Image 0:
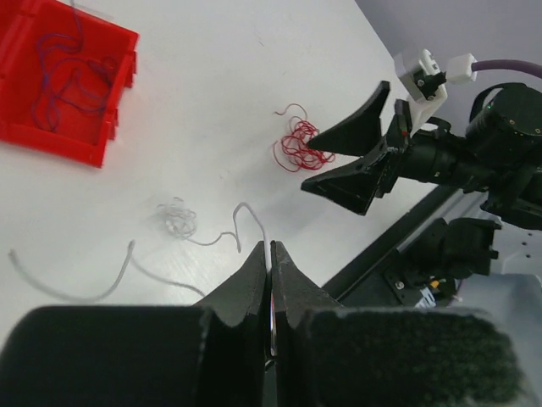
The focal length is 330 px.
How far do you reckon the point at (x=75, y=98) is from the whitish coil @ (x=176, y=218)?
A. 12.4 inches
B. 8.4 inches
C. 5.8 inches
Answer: B.
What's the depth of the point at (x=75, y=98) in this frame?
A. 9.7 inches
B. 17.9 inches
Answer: B.
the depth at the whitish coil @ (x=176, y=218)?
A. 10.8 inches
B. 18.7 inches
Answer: B.
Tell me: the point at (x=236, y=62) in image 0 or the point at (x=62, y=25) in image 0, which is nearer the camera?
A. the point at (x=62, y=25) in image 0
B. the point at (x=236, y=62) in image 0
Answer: A.
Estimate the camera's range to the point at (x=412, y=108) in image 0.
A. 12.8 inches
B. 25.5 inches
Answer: A.
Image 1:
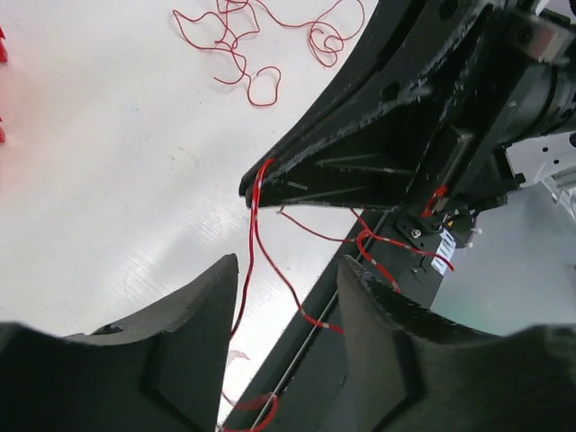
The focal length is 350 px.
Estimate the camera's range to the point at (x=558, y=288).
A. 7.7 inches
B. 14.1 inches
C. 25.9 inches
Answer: C.
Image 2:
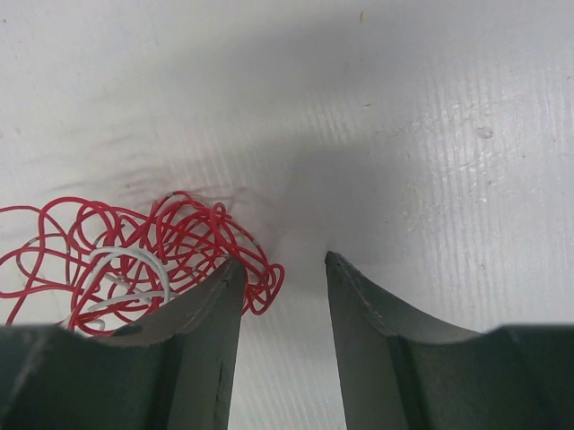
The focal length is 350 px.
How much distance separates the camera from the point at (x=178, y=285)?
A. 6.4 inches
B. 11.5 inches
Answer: A.
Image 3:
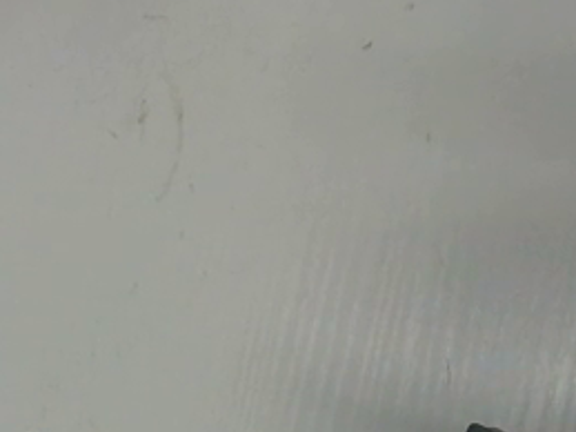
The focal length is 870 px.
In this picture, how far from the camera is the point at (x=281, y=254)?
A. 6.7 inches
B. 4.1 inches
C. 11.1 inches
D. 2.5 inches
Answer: C.
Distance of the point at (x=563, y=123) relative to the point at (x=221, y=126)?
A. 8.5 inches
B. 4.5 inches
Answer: B.
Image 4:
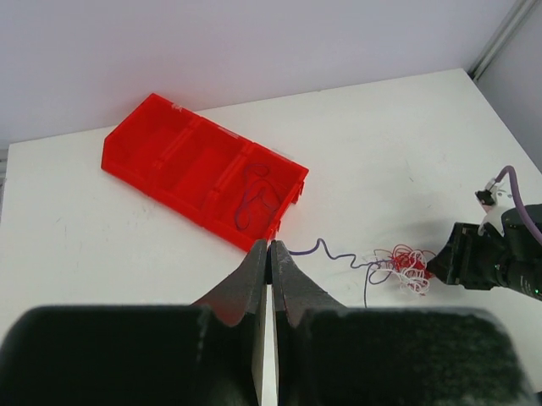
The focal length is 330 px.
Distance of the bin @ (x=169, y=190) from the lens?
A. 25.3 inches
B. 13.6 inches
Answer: A.
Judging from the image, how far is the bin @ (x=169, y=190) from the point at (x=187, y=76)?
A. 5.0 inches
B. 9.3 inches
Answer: B.
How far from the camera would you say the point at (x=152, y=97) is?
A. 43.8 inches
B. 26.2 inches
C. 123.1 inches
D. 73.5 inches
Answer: B.
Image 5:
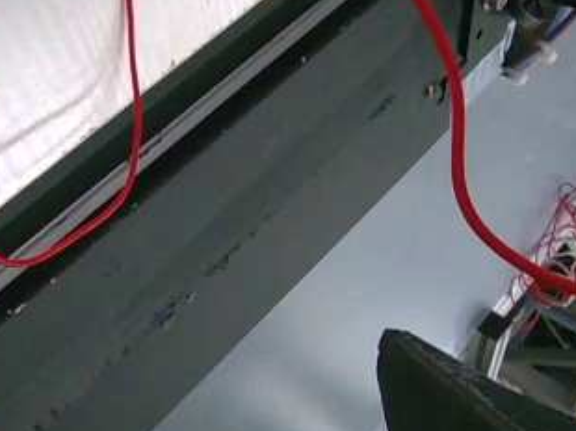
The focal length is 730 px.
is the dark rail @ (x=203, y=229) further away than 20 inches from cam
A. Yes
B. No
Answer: B.
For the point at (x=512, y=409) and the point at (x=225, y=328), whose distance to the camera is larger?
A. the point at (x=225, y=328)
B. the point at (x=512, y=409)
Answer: A.
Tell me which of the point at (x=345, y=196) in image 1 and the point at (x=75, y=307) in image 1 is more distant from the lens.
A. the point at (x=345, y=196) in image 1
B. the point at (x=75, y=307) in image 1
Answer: B.
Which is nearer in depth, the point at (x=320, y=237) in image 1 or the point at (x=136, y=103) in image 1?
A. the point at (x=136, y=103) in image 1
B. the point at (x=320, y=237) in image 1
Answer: A.
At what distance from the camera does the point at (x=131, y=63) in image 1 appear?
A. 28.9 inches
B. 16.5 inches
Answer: B.
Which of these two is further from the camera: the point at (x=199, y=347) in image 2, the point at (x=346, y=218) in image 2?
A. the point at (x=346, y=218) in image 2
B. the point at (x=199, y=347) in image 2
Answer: A.
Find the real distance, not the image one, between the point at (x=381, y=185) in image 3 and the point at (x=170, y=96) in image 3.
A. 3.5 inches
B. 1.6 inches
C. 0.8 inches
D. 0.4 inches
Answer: A.
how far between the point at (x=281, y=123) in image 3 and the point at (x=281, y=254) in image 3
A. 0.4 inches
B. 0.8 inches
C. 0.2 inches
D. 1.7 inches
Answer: D.
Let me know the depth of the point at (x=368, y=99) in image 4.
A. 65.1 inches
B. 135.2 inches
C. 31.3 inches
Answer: C.
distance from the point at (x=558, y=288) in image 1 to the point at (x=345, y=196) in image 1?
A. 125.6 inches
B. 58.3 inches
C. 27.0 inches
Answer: C.
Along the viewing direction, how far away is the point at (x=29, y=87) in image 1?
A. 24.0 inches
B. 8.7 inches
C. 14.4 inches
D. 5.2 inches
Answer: C.
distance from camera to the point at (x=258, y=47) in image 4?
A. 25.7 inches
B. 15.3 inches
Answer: A.
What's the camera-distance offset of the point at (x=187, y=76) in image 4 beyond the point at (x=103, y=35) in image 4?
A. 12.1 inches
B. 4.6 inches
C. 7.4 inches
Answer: B.
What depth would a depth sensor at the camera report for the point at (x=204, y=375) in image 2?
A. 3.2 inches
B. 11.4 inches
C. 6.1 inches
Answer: A.
